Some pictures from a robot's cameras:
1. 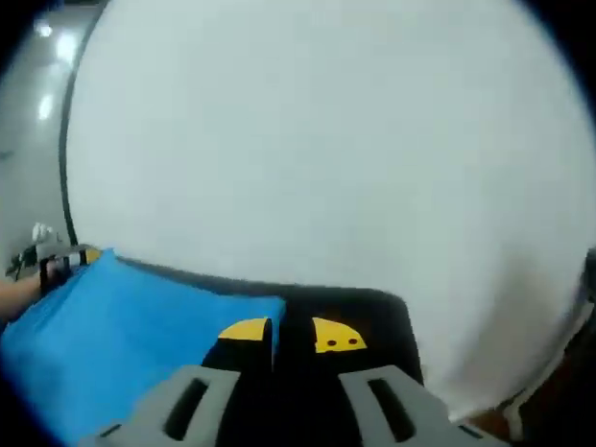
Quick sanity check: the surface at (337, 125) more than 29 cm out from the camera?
Nope
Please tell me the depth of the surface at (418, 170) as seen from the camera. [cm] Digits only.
14.7
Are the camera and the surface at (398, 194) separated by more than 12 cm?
Yep
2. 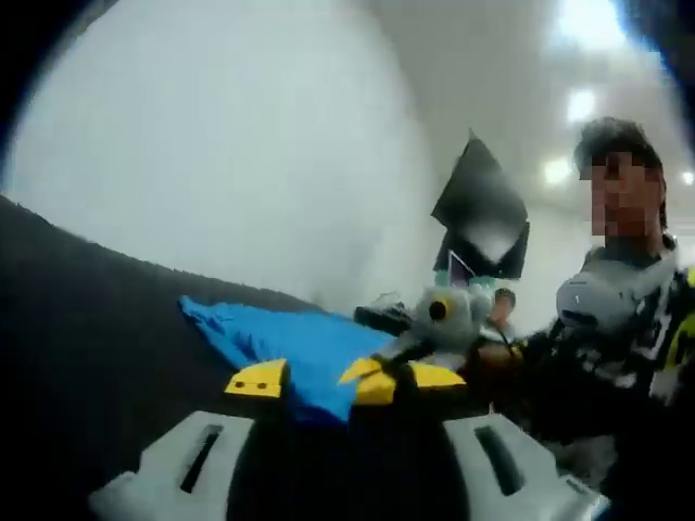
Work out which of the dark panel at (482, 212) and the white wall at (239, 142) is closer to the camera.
white wall
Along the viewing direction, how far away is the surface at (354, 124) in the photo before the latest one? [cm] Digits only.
15.1
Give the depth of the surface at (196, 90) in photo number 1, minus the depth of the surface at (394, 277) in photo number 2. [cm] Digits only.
-175.7
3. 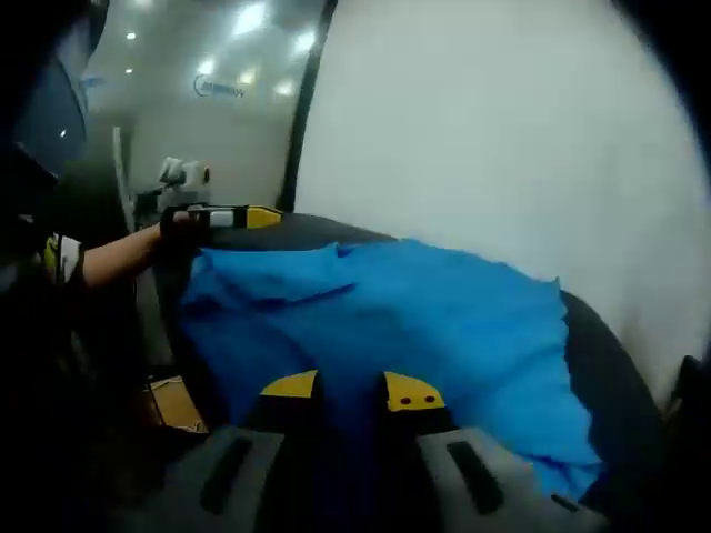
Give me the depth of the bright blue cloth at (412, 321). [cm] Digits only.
20.9
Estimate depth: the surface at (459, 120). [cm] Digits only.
59.1
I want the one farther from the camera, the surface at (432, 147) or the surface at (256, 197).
surface at (256, 197)
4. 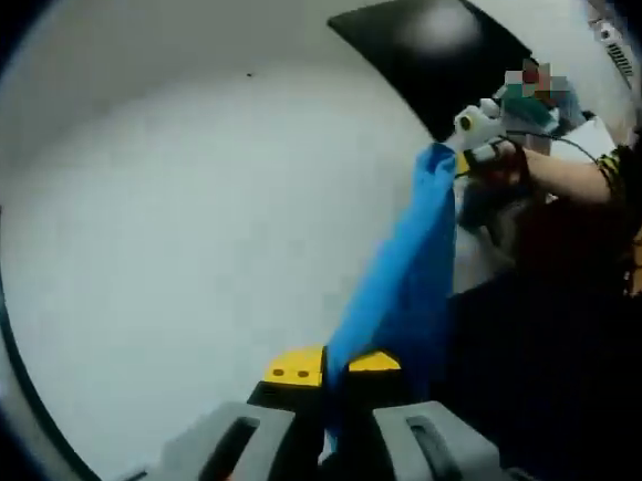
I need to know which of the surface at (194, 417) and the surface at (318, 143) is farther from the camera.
surface at (318, 143)
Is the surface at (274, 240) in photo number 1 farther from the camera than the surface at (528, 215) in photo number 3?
Nope
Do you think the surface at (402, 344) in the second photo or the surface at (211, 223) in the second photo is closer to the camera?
surface at (402, 344) in the second photo
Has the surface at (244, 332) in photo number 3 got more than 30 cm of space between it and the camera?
Nope
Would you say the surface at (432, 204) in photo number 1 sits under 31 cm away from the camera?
Yep
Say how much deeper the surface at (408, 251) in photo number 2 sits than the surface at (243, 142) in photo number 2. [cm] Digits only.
148.5
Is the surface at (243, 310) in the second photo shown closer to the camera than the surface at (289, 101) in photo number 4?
Yep
